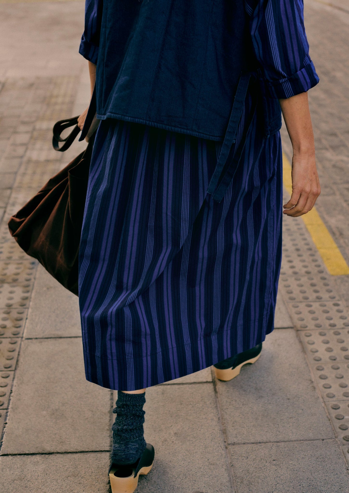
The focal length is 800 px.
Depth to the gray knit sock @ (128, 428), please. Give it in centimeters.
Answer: 211.3 cm
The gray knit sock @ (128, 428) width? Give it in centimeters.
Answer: 8.2 cm
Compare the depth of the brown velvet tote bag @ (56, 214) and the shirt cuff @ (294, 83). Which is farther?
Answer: the brown velvet tote bag
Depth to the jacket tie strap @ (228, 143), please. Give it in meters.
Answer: 1.917 m
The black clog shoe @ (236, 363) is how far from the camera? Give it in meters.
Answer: 2.526 m
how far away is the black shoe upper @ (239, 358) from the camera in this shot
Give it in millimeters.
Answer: 2529 mm
